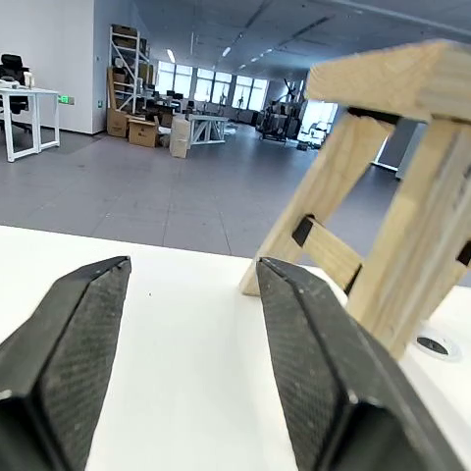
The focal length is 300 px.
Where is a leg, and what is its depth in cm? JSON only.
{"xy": [355, 139], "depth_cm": 25.6}
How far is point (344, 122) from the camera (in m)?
0.256
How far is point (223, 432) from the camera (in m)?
0.218
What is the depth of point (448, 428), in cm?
24.9
